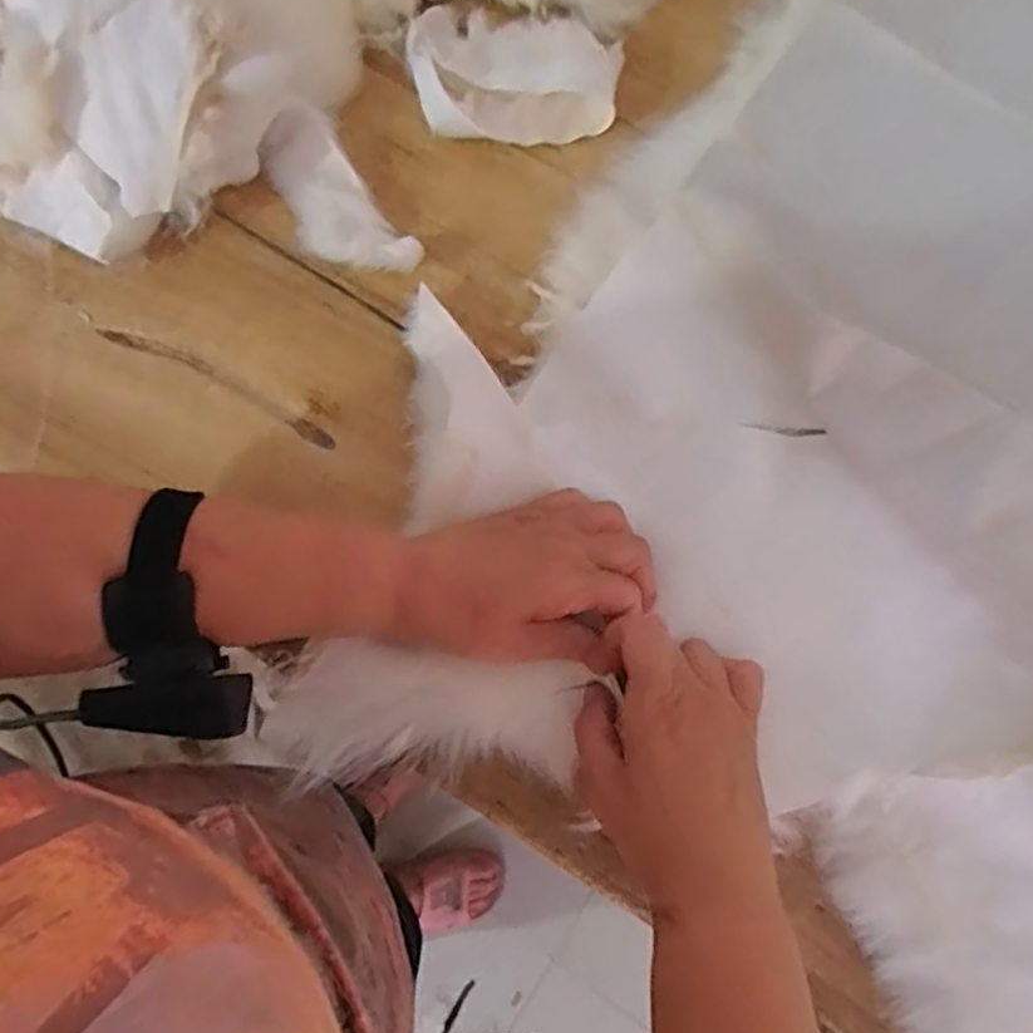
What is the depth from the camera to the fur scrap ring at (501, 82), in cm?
50.2
